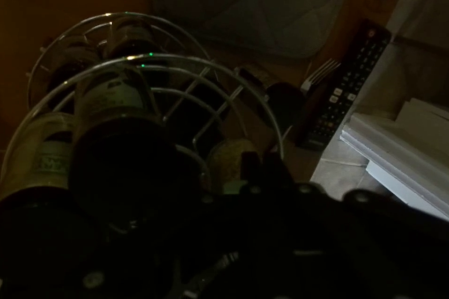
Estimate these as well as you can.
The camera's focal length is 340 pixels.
To check whether a tray fits between them, you run a ruler from the black remote toward the dark round cap located at 40,237. Which way in the picture does it point, left or right?
A: left
B: right
A
If the dark round cap located at 40,237 were pushed sideways until it fit snugly against the black remote, which way would it travel in the photo, left or right?
A: right
B: left
A
Applying a synthetic depth-of-field filter focused right near the lens, which would lose less detail, the black remote or the dark round cap located at 40,237?
A: the dark round cap
B: the black remote
A
Suppose a laser rangefinder on the camera measures both. Which reflection returns sooner, the dark round cap located at 40,237 or the black remote?
A: the black remote
B: the dark round cap
B
Starting a slow upward pan at the bottom of the picture, which would a viewer see before the other: the dark round cap located at 40,237 or the black remote?
A: the dark round cap
B: the black remote
A
